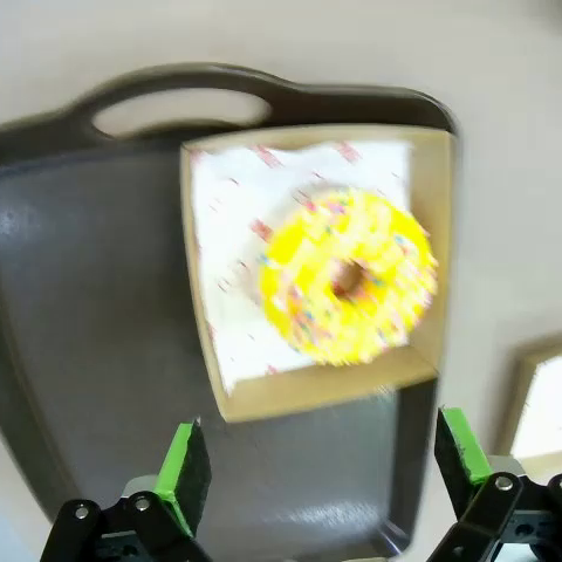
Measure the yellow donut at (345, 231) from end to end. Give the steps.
True span ≈ 8.8 cm
Endpoints: (301, 352), (390, 204)
Span in pixels = √((390 - 301)² + (352 - 204)²) = 173 px
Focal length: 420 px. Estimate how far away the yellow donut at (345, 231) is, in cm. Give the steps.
Distance = focal length · true span / span in pixels = 420 · 8.8 / 173 = 21.4 cm
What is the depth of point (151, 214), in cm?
20.8
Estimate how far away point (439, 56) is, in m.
0.23
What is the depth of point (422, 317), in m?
0.25
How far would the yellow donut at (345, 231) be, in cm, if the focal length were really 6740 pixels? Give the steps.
Distance = focal length · true span / span in pixels = 6740 · 8.8 / 173 = 342.8 cm
